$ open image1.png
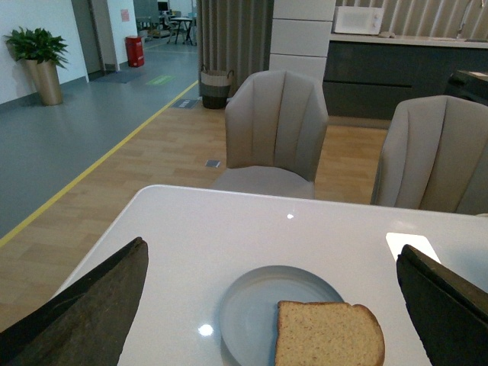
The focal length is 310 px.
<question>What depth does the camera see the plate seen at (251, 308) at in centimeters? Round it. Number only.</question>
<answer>48</answer>
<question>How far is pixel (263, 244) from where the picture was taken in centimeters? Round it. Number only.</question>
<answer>63</answer>
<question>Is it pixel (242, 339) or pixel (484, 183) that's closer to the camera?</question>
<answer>pixel (242, 339)</answer>
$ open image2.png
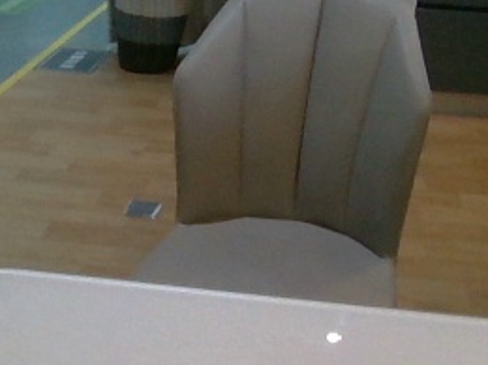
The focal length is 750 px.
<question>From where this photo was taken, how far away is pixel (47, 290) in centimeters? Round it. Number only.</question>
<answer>76</answer>
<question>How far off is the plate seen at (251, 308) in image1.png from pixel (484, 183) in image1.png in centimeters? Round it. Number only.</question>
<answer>106</answer>
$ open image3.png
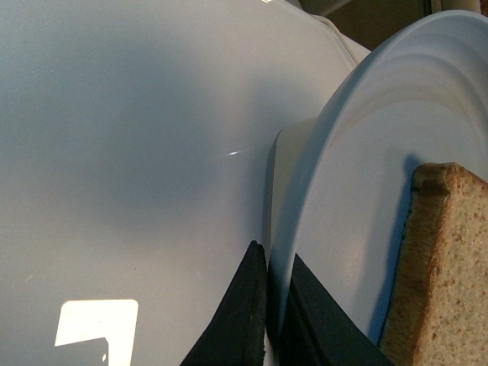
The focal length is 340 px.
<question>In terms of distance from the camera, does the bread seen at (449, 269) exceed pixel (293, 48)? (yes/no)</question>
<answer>no</answer>
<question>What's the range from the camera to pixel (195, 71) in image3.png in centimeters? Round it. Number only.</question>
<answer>42</answer>
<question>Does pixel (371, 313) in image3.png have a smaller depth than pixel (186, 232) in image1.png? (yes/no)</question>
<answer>yes</answer>
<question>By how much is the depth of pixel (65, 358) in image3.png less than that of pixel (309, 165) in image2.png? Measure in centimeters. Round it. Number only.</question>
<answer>105</answer>
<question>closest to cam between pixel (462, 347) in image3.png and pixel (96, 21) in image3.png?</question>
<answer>pixel (462, 347) in image3.png</answer>
